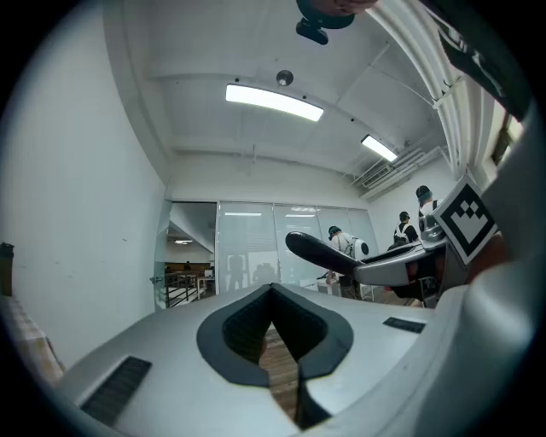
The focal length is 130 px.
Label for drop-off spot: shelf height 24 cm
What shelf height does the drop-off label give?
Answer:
The label gives a shelf height of 24 cm.
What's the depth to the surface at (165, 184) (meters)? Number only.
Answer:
1.88
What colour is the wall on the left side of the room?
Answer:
The wall on the left is white.
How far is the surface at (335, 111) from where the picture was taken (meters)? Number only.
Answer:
1.82
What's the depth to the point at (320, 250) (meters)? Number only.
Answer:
0.20
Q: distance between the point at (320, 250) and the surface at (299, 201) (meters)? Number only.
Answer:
2.85
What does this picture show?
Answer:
It is a wide fisheye view from a gripper in a white-walled room, with dark gripper fingers in front, a black-and-white square marker on the right, and a few people in the background.
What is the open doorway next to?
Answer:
The glass panels
